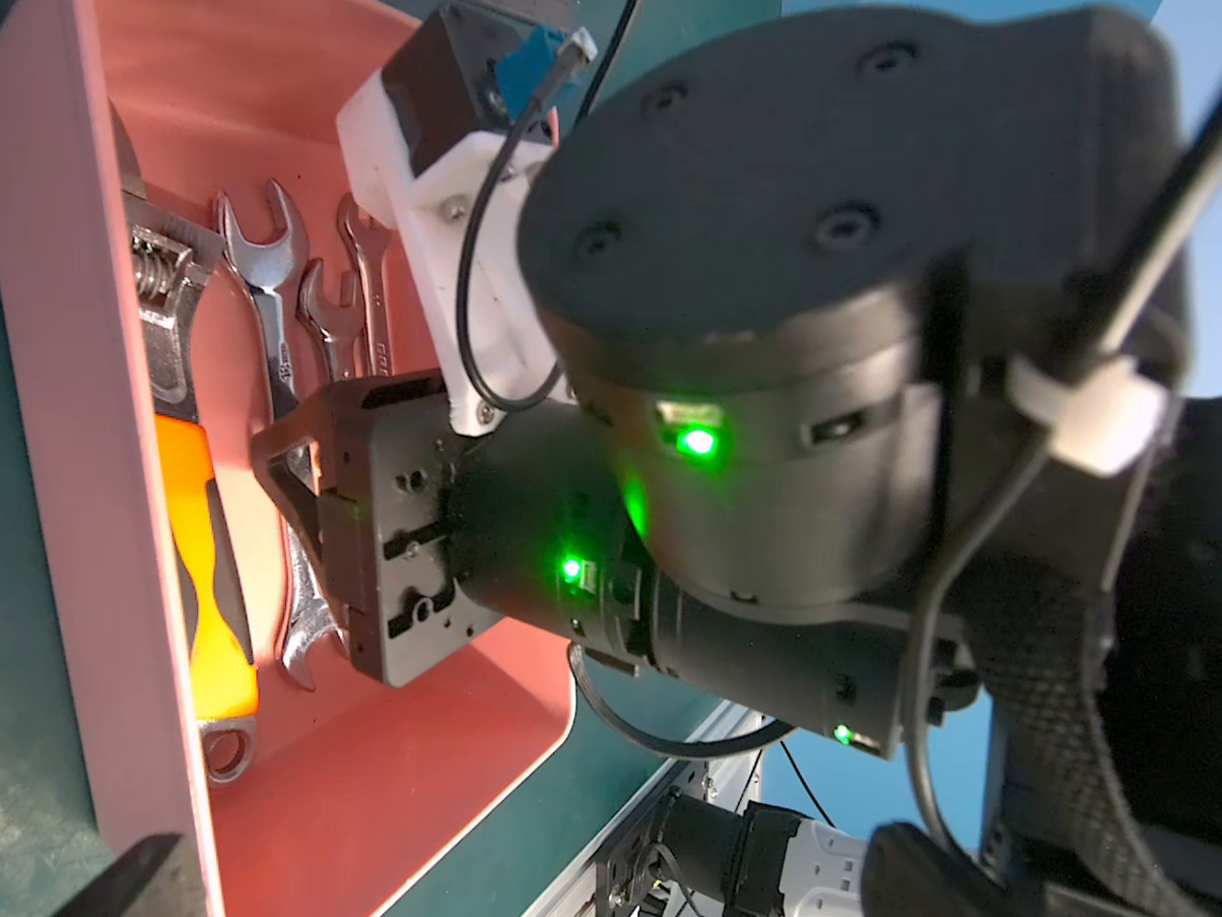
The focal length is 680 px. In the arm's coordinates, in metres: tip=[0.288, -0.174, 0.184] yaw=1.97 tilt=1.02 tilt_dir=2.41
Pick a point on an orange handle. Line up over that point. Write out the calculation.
Orange handle: at (206, 559)
Going straight down, the gripper lands at: (145, 627)
Offset right in the picture ≈ 0.038 m
Offset up in the picture ≈ -0.002 m
Picture right, in the arm's axes = (cos(yaw), sin(yaw)) = (cos(1.97), sin(1.97)) = (-0.389, 0.921)
Picture up, in the arm's axes = (-sin(yaw), cos(yaw)) = (-0.921, -0.389)
Move = offset right × picture right + offset up × picture up = 0.038 × (-0.389, 0.921) + (-0.002) × (-0.921, -0.389) = (-0.013, 0.036) m
Goal = tip + move = (0.288, -0.174) + (-0.013, 0.036) = (0.275, -0.138) m
Length of the move = √((-0.013)² + 0.036²) = 0.038 m
Lined up before moving (within 0.02 m)? 0.038 ≥ 0.02, so no
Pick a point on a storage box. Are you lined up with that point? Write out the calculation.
Storage box: at (165, 16)
Going straight down, the gripper lands at: (145, 627)
Offset right in the picture ≈ 0.017 m
Offset up in the picture ≈ 0.133 m
Picture right, in the arm's axes = (cos(yaw), sin(yaw)) = (cos(1.97), sin(1.97)) = (-0.389, 0.921)
Picture up, in the arm's axes = (-sin(yaw), cos(yaw)) = (-0.921, -0.389)
Move = offset right × picture right + offset up × picture up = 0.017 × (-0.389, 0.921) + 0.133 × (-0.921, -0.389) = (-0.129, -0.036) m
Goal = tip + move = (0.288, -0.174) + (-0.129, -0.036) = (0.159, -0.210) m
Length of the move = √((-0.129)² + (-0.036)²) = 0.134 m
Lined up (within 0.02 m)? 0.134 ≥ 0.02, so no
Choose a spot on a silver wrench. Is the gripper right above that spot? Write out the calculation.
Silver wrench: at (260, 262)
Going straight down, the gripper lands at: (145, 627)
Offset right in the picture ≈ 0.067 m
Offset up in the picture ≈ 0.087 m
Picture right, in the arm's axes = (cos(yaw), sin(yaw)) = (cos(1.97), sin(1.97)) = (-0.389, 0.921)
Picture up, in the arm's axes = (-sin(yaw), cos(yaw)) = (-0.921, -0.389)
Move = offset right × picture right + offset up × picture up = 0.067 × (-0.389, 0.921) + 0.087 × (-0.921, -0.389) = (-0.106, 0.028) m
Goal = tip + move = (0.288, -0.174) + (-0.106, 0.028) = (0.182, -0.146) m
Length of the move = √((-0.106)² + 0.028²) = 0.110 m
Lined up (within 0.02 m)? 0.110 ≥ 0.02, so no
